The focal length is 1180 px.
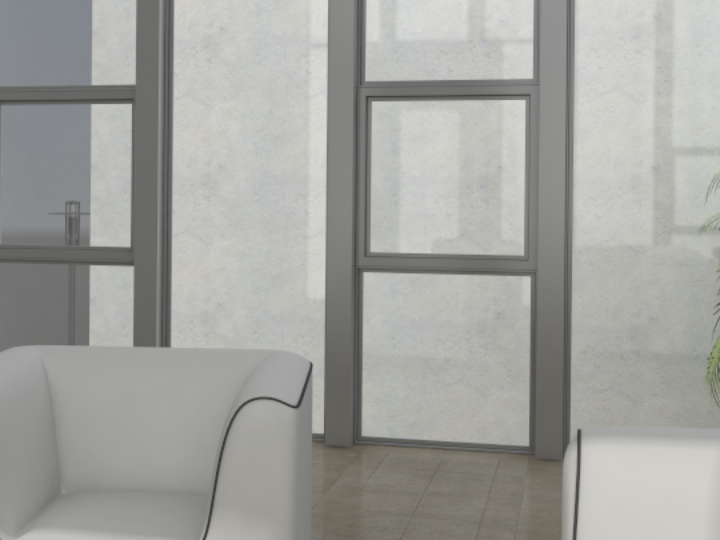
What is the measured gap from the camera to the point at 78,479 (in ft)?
9.63

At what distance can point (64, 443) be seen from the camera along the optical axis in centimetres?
293

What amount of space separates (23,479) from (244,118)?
302cm

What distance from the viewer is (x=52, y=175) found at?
5599mm

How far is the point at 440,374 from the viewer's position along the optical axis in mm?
5321

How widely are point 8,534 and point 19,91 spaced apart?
350 centimetres

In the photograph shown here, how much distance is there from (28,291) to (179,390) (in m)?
2.94

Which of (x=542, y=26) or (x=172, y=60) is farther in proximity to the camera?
(x=172, y=60)

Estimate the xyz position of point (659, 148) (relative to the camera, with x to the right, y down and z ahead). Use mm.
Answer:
(1267, -518, 5096)

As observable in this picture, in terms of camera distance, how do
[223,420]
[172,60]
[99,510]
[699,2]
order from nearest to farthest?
[99,510] → [223,420] → [699,2] → [172,60]

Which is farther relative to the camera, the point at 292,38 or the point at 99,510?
the point at 292,38

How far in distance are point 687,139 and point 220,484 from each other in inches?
129

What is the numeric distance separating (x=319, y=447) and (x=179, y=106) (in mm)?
1695

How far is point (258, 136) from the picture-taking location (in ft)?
17.7

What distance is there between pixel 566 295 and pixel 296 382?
8.89 feet

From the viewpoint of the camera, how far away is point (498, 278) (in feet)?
17.2

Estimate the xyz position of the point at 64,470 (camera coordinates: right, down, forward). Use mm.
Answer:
(-736, 498, 2935)

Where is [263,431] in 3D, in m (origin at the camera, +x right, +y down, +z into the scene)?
(-0.20, 0.33, 2.42)

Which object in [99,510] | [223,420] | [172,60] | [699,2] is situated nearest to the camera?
[99,510]

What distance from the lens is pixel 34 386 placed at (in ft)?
9.27

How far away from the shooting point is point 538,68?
5.13 metres

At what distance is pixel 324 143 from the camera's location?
17.6 feet

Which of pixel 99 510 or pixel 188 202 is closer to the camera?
pixel 99 510
